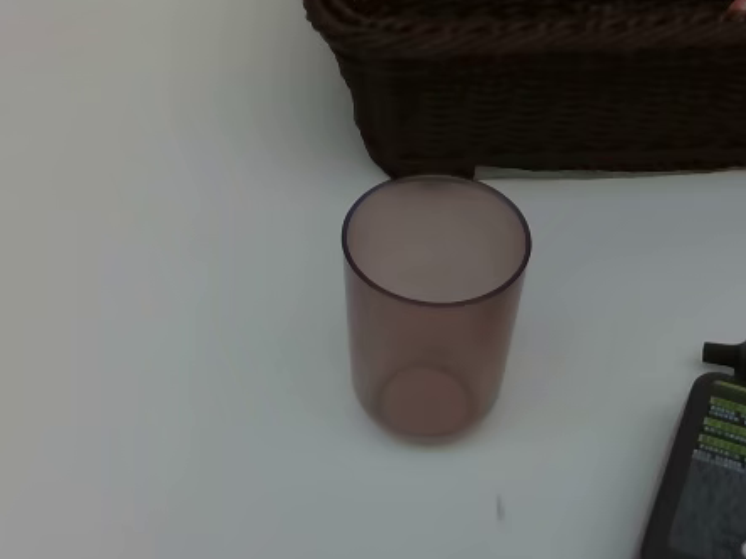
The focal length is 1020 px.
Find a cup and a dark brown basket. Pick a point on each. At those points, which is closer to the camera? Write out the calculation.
Cup: pixel (436, 246), depth ~ 41.4 cm
Dark brown basket: pixel (546, 83), depth ~ 47.1 cm
Depths: 41.4 < 47.1
Answer: cup
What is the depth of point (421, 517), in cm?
41.8
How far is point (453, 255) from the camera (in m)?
0.41
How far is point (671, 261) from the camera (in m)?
0.51
